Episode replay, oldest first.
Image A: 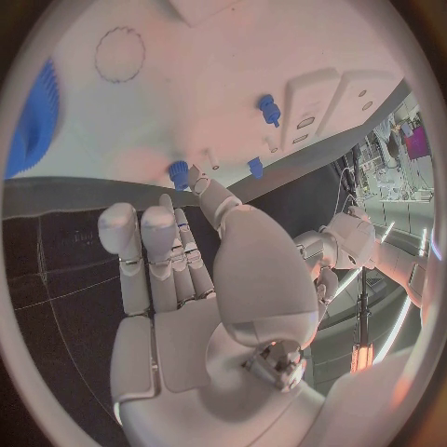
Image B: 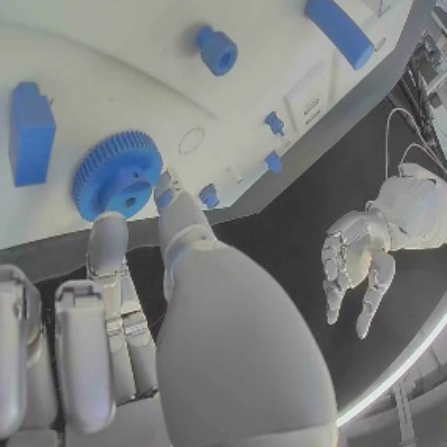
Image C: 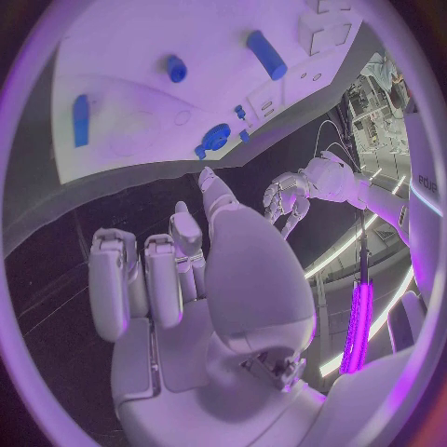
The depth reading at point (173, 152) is 20.3 cm.
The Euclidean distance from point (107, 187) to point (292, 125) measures 63.1 cm.
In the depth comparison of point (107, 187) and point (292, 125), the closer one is point (107, 187).
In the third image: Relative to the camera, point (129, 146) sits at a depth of 12.1 cm.
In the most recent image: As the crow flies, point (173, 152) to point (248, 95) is 14.9 cm.
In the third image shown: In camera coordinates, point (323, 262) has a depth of 177.4 cm.
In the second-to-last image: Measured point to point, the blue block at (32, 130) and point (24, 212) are 6.2 cm apart.
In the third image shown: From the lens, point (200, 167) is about 35.7 cm away.
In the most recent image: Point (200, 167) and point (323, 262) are 250.9 cm apart.
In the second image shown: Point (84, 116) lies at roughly 7.7 cm from the camera.
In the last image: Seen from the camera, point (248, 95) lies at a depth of 15.6 cm.
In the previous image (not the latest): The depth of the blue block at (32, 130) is 4.3 cm.
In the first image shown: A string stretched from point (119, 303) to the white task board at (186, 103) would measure 61.5 cm.
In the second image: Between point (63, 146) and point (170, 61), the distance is 5.6 cm.
